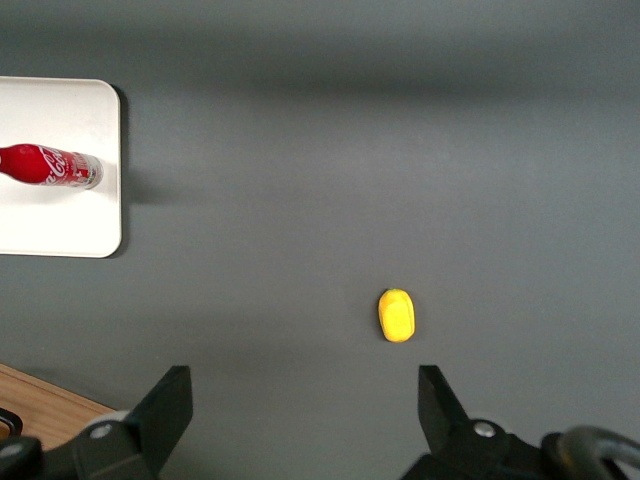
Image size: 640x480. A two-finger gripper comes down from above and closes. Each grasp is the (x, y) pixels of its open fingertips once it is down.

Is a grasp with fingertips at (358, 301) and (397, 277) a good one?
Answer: No

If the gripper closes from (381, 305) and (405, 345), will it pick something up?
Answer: No

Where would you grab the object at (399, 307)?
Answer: [[371, 315], [417, 309]]

